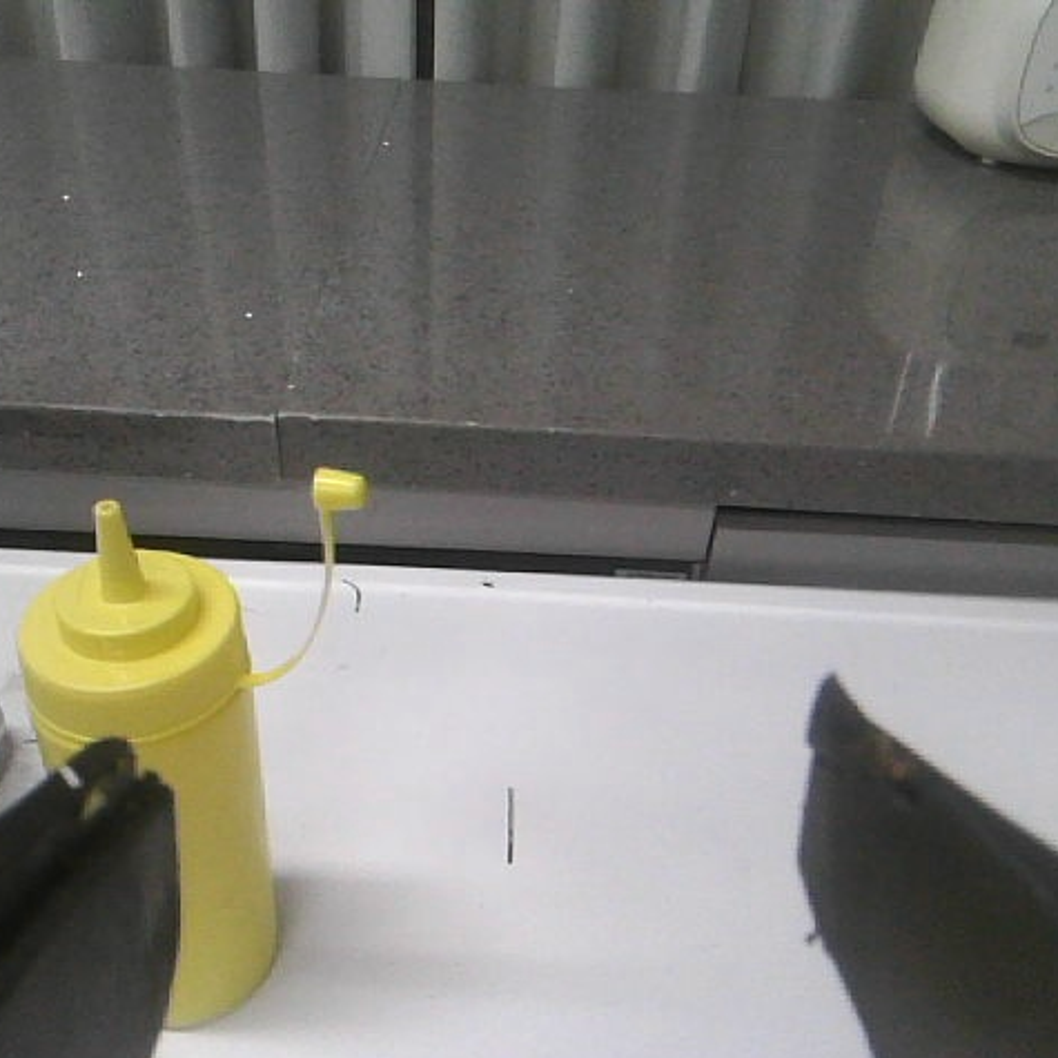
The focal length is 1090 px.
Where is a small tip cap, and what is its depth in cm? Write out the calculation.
Position in the image: (339, 491)
Edge pixels: (312, 490), (368, 490)
Apparent size = 368 − 312 = 56 px
Real size ≈ 1.3 cm
Distance from the camera = focal length × real size ÷ apparent size = 1090 × 1.3 ÷ 56 = 25.3 cm
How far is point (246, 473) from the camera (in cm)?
54.7
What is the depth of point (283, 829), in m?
0.45
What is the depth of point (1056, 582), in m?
0.58
